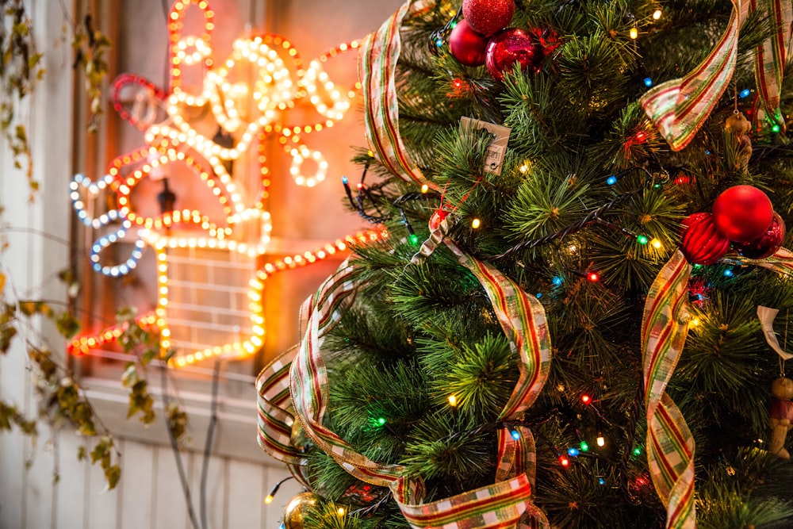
**Is the red ornament ball at x=513, y=52 small enough across to fit a 6 in opening? Format: JSON**
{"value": true}

**Ignore everything else; how wide is the paper price tag in inches? Round it. Format: JSON**
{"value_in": 2}

